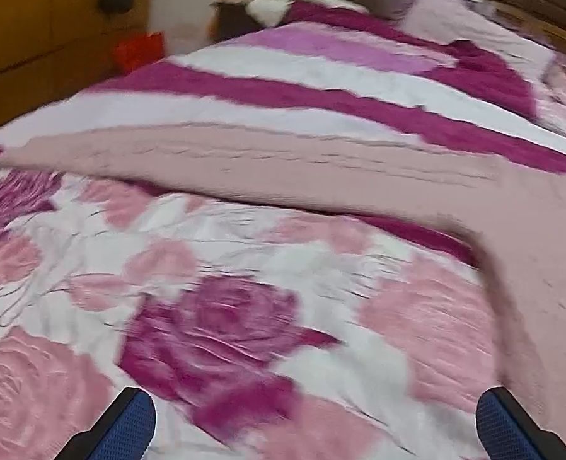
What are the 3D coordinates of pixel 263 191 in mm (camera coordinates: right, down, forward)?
(-14, -28, 280)

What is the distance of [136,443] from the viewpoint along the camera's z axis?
9.2 cm

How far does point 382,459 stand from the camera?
0.126 meters

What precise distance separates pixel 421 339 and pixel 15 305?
8.50 inches

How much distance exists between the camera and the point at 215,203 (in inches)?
10.62

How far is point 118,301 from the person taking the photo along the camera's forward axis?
18.5 centimetres

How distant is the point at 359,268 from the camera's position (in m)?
0.221

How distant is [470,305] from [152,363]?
0.174 metres

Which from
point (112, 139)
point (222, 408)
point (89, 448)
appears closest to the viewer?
point (89, 448)

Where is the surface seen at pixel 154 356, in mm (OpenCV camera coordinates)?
(-58, 55, 159)

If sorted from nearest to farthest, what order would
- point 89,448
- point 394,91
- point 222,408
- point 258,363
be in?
point 89,448 → point 222,408 → point 258,363 → point 394,91

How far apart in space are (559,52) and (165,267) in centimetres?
196.7

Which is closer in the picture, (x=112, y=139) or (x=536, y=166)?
(x=112, y=139)

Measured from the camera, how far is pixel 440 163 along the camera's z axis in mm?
366

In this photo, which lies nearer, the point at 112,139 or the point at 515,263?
the point at 515,263

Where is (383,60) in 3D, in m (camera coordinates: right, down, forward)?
(0.245, -0.439, 0.903)

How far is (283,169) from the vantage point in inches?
12.21

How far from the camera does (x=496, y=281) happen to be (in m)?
0.215

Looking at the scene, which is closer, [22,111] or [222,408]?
[222,408]

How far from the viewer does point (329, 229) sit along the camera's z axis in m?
0.252

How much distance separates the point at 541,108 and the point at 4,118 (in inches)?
74.85

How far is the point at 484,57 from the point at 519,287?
1199 millimetres

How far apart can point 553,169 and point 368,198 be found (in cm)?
34.5
